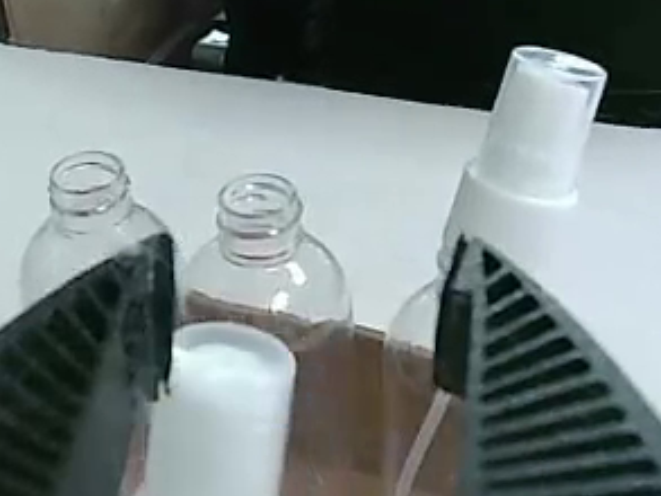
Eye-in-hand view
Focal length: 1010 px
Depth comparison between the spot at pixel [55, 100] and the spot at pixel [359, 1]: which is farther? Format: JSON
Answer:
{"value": "spot at pixel [359, 1]"}
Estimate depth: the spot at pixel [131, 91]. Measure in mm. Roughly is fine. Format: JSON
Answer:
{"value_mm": 542}
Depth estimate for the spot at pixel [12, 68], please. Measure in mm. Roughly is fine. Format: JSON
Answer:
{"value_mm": 559}
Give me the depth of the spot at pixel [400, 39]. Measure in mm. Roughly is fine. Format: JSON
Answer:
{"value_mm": 678}
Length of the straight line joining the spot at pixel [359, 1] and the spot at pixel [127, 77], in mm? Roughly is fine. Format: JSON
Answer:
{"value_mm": 188}
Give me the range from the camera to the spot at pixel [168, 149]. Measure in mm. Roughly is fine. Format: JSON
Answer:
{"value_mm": 490}
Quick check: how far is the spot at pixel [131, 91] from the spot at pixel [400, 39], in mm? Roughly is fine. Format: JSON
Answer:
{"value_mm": 214}
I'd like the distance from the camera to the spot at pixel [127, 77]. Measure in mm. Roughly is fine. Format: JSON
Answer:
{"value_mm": 559}
